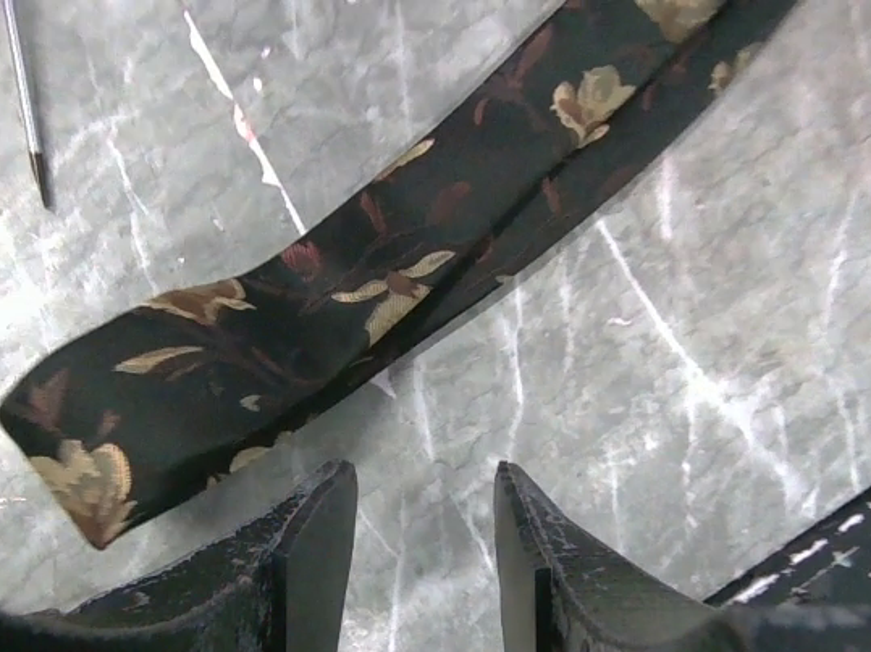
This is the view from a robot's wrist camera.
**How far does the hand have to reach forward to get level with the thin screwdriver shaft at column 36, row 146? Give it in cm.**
7.5 cm

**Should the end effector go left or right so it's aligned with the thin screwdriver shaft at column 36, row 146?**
Left

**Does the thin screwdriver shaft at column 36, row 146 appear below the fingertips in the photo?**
No

